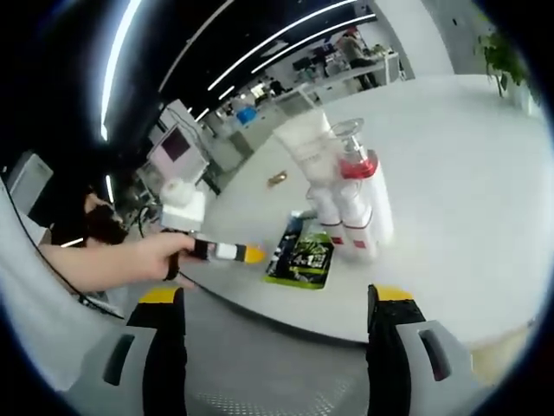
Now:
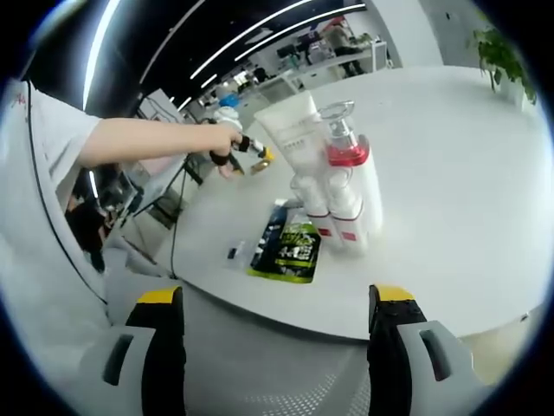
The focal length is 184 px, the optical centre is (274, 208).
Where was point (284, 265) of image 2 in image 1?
[298, 272]
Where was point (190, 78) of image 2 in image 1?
[208, 89]
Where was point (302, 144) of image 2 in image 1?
[317, 158]
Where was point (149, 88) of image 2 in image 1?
[168, 99]
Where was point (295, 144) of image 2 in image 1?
[311, 158]
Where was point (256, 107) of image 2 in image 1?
[273, 120]
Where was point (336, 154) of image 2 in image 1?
[348, 168]
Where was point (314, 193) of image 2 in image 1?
[327, 204]
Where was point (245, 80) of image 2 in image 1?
[262, 92]
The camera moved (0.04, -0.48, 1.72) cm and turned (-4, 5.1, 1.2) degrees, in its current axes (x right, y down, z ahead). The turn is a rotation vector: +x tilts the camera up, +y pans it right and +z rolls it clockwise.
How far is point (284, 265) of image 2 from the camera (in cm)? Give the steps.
Same point in image 1: (298, 272)
Lens distortion: small
Corrected for the turn = (298, 272) rotated by (4, -5.1, -1.2) degrees = (282, 257)
Shift in y = 257 - 265 = -8 px, too small to triangulate
Depth by eye ≈ 26.1 cm
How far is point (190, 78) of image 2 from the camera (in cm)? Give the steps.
Same point in image 1: (208, 89)
Lens distortion: too large to triangulate
Depth by eye ≈ 398.5 cm
